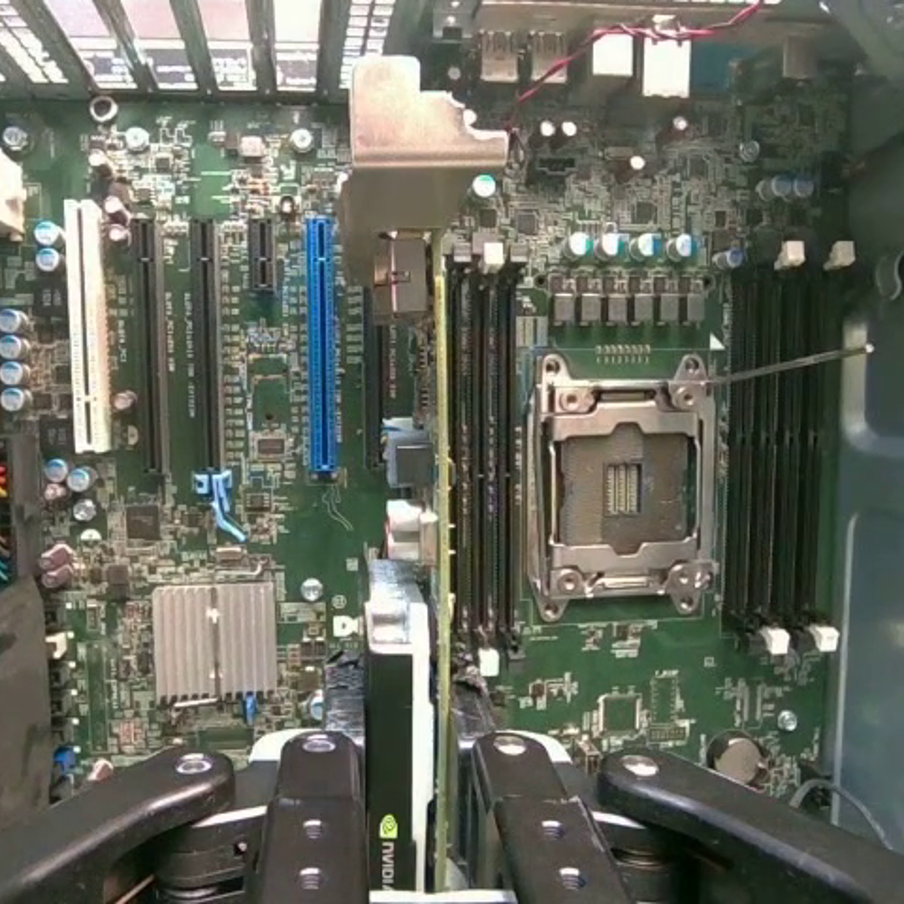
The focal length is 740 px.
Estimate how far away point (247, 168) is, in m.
0.266
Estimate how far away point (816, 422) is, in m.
0.292
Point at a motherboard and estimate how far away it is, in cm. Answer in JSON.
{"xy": [226, 413], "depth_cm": 27.3}
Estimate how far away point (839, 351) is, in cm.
29.1
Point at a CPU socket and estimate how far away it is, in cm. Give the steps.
Pixel: (620, 451)
Endpoints: (619, 381), (619, 596)
Size in pixels = 596 - 381 = 215 px
Actual size ~ 8.3 cm
Distance = focal length * actual size / size in pixels = 740 * 8.3 / 215 = 28.6 cm
